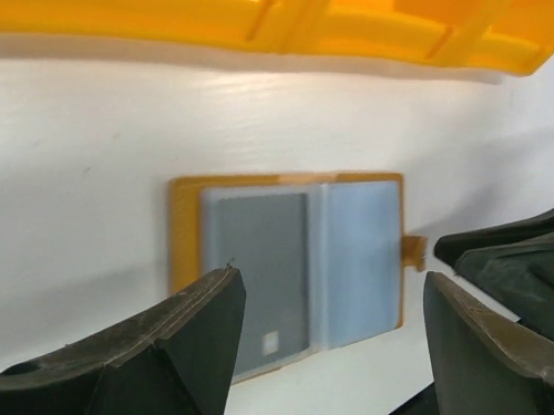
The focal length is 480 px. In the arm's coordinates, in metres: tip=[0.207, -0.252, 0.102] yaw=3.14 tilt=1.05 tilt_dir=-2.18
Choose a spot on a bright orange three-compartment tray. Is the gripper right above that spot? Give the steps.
Bright orange three-compartment tray: at (445, 10)
Going straight down, the gripper lands at: (194, 248)
Gap right in the picture ≈ 0.133 m
Gap up in the picture ≈ 0.124 m
Picture right, in the arm's axes = (cos(yaw), sin(yaw)) = (cos(3.14), sin(3.14)) = (-1.000, 0.002)
Picture up, in the arm's axes = (-sin(yaw), cos(yaw)) = (-0.002, -1.000)
Move = gap right × picture right + gap up × picture up = 0.133 × (-1.000, 0.002) + 0.124 × (-0.002, -1.000) = (-0.133, -0.124) m
Goal = tip + move = (0.207, -0.252) + (-0.133, -0.124) = (0.074, -0.376) m
Distance to move = √((-0.133)² + (-0.124)²) = 0.182 m
Lined up (within 0.02 m)? 0.182 ≥ 0.02, so no
